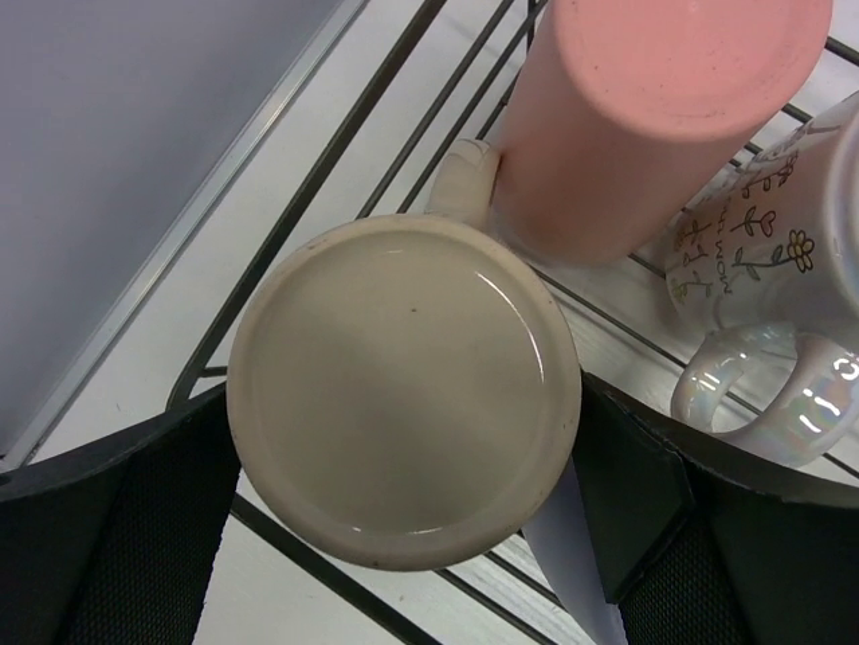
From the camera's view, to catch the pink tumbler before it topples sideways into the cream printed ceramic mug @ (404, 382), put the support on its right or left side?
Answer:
left
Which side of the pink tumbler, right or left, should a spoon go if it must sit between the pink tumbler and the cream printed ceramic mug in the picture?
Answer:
left
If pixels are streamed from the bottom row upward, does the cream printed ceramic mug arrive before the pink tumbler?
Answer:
yes
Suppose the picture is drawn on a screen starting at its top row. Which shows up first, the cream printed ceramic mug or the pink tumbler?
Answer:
the pink tumbler
